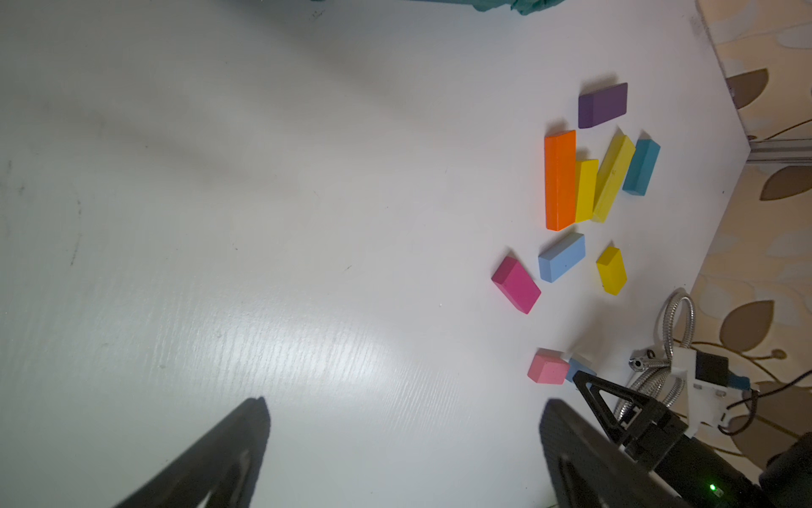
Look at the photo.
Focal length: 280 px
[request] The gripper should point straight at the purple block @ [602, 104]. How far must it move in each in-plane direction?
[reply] 19.7 cm to the right / 8.4 cm up
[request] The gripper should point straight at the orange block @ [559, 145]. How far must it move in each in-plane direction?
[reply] 14.6 cm to the right / 5.2 cm up
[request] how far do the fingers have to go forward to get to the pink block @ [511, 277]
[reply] Roughly 17.6 cm
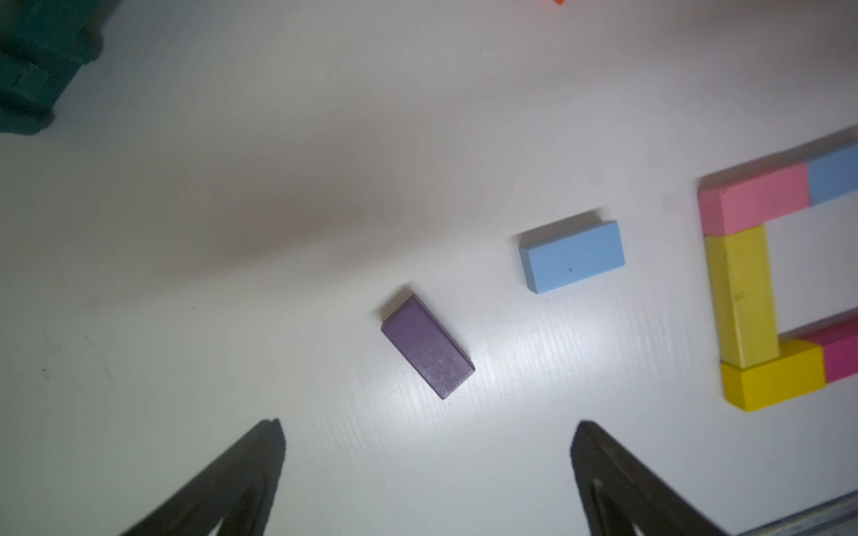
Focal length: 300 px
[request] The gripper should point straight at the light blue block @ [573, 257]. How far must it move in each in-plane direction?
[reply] 9.0 cm to the right / 0.9 cm up
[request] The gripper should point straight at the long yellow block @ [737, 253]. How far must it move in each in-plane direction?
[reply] 20.2 cm to the right / 0.7 cm up
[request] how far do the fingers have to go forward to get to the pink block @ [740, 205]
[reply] Roughly 12.4 cm
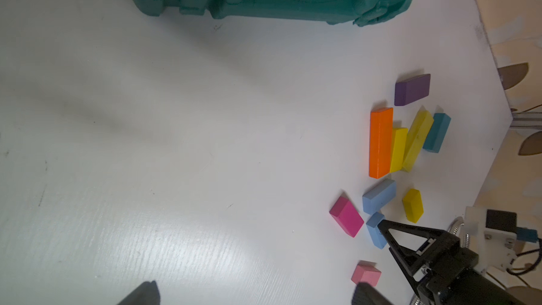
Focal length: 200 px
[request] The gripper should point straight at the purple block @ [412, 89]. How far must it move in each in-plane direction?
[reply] 21.7 cm to the right / 6.5 cm up
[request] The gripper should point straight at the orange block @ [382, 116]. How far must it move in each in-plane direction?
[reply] 16.5 cm to the right / 3.6 cm up
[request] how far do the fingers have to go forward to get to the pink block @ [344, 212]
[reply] Roughly 16.4 cm
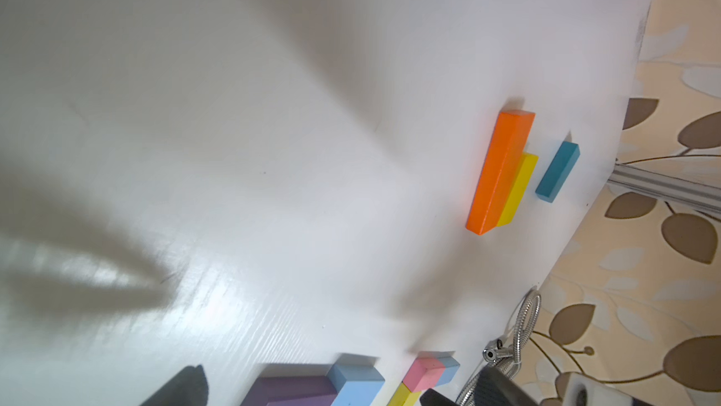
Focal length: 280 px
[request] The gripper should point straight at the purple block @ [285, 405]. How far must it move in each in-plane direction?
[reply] 3.1 cm to the left / 6.3 cm down
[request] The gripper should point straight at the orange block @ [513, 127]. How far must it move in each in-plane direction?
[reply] 11.9 cm to the right / 5.6 cm up
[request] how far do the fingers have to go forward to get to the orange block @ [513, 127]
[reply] Roughly 13.9 cm
